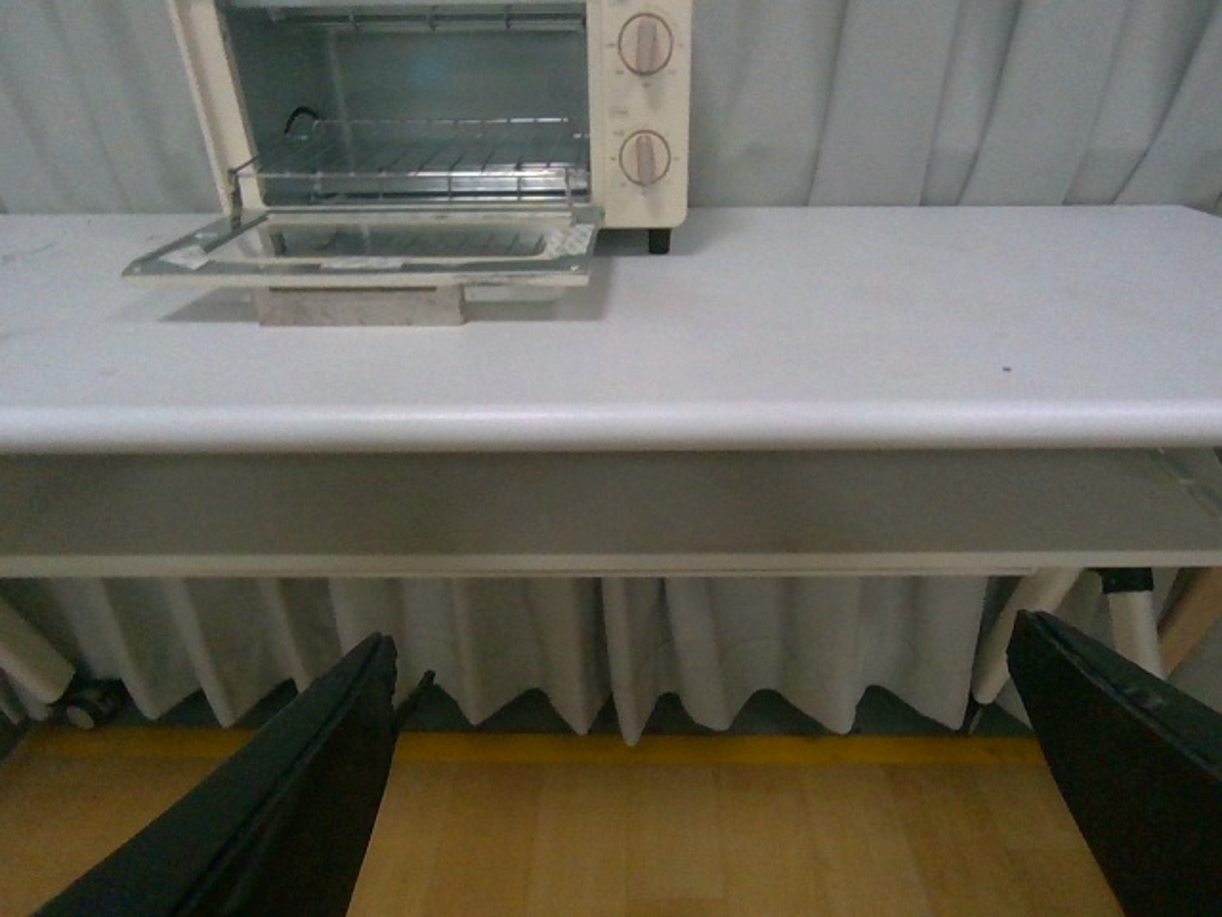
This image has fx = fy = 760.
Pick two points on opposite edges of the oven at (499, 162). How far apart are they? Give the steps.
Actual size ≈ 35.2 cm
Opposite edges: (210, 162), (686, 162)
Size in pixels = 686 - 210 = 476 px
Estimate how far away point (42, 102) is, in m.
0.69
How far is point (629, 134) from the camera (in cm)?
53.9
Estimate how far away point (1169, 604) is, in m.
0.77
